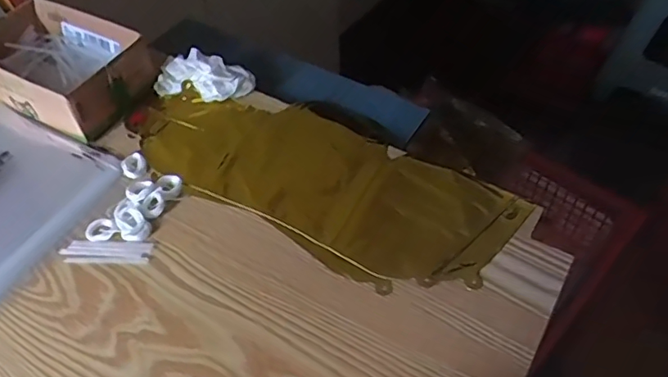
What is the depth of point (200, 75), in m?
0.640
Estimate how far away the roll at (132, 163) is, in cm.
58.2
